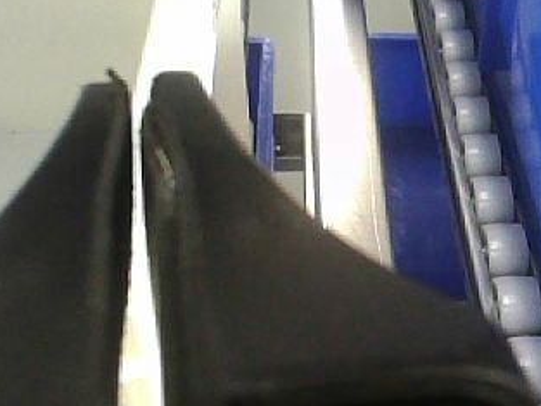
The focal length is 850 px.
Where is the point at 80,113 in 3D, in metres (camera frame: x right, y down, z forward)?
(-0.025, -0.012, 0.115)

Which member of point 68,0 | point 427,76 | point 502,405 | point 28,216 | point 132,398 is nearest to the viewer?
point 502,405

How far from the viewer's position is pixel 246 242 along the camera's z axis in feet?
0.263

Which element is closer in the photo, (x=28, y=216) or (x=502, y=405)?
(x=502, y=405)

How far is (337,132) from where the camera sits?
1.582 ft

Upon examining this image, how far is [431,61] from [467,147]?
0.312ft

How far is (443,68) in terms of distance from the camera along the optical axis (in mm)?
557

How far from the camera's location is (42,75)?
0.433m

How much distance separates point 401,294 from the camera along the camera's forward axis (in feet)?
0.229

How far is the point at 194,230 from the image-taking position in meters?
0.083

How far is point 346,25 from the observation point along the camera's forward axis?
21.66 inches

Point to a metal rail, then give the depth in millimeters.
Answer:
(336, 25), 548 millimeters

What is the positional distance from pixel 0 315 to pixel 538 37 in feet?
1.184

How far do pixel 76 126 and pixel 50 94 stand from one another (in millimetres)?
344

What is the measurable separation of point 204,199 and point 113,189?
0.014 metres

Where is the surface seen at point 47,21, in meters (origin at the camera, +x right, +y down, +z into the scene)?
(-0.107, -0.087, 0.409)

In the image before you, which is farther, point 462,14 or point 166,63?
point 462,14

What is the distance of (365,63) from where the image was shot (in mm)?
530
